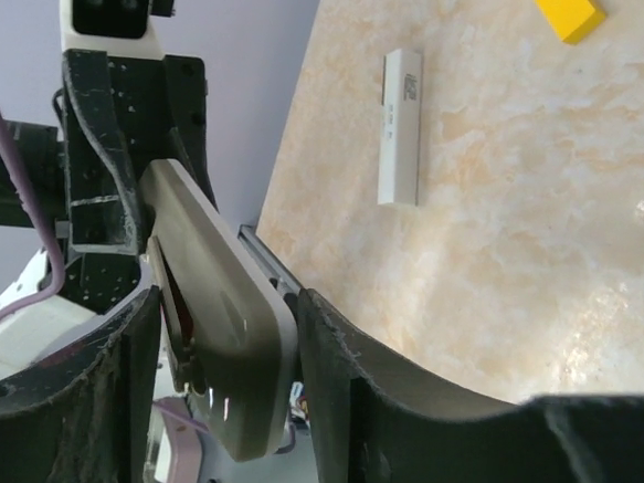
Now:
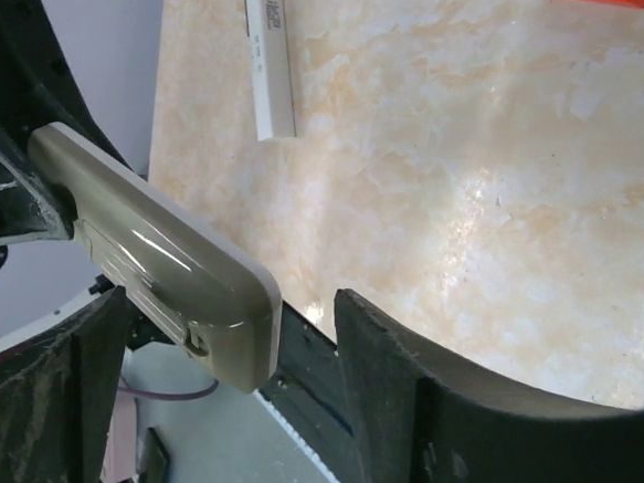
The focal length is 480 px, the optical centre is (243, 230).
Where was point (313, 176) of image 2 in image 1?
[430, 246]
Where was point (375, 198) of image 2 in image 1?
[496, 276]
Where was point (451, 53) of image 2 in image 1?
[602, 138]
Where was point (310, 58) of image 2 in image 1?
[443, 131]
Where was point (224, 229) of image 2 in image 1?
[326, 288]
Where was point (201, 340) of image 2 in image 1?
moved
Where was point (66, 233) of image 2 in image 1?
moved
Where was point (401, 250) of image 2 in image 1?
[521, 335]
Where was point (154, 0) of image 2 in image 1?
[292, 67]
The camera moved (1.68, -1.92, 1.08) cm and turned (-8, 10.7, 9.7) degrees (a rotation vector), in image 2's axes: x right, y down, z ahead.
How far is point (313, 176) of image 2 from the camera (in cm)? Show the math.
In image 1: (430, 246)
Lens distortion: small
With the camera's turn undone = (430, 246) rotated by (8, -10.7, -9.7) degrees = (329, 157)
Shift in y = 157 - 176 = -19 px
Pixels from centre = 157 - 230 = -73 px
Depth = (focal length · move down - pixels from centre · move ahead) / shift = (480 · (-1.92) - (-73) · 1.08) / (-19) = (-921.6 - (-78.84)) / (-19) = -842.76 / (-19) = 44.4 cm
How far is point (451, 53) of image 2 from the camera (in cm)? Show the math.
In image 1: (602, 138)
Lens distortion: small
With the camera's turn undone = (602, 138) rotated by (8, -10.7, -9.7) degrees = (466, 31)
Shift in y = 31 - 53 = -22 px
Pixels from centre = 31 - 230 = -199 px
Depth = (focal length · move down - pixels from centre · move ahead) / shift = (480 · (-1.92) - (-199) · 1.08) / (-22) = (-921.6 - (-214.92)) / (-22) = -706.68 / (-22) = 32.1 cm
